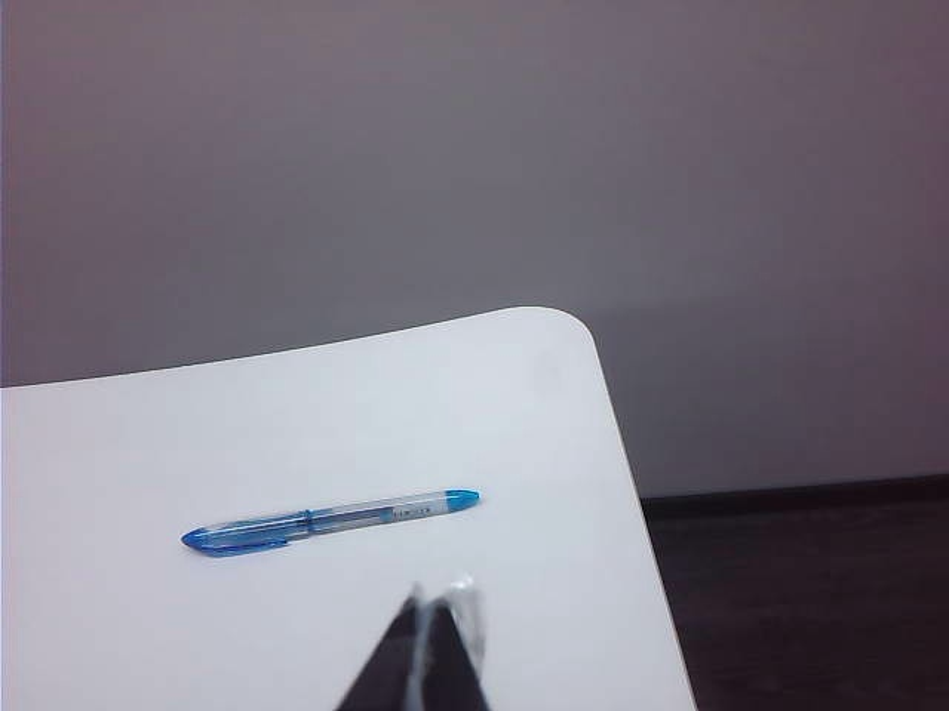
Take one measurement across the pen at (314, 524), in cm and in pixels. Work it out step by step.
Actual span: about 15.3 cm
Endpoints: (188, 546), (478, 497)
Span in the image = sqrt((478 - 188)^2 + (546 - 497)^2) = 294 px
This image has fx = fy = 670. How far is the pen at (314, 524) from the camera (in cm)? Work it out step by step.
Distance = focal length * actual span / span in the image = 670 * 15.3 / 294 = 34.9 cm
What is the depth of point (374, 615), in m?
0.311
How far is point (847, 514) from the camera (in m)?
1.174
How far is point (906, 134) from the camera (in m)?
0.725
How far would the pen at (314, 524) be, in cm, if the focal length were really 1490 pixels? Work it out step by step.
Distance = focal length * actual span / span in the image = 1490 * 15.3 / 294 = 77.5 cm
